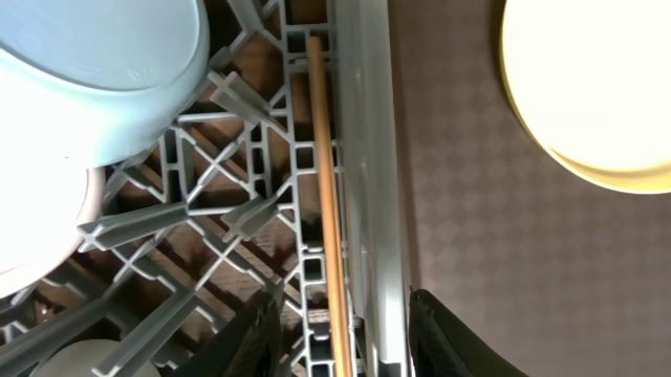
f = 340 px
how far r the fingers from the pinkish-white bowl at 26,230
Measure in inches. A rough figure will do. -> 5 in
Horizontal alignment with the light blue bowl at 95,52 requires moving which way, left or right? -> left
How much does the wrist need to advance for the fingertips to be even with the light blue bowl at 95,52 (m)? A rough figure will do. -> 0.05 m
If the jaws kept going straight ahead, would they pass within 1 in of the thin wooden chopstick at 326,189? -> yep
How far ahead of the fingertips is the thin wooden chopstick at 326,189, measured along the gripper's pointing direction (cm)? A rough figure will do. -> 10 cm
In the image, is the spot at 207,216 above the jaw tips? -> yep
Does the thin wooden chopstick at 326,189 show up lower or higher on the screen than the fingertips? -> higher
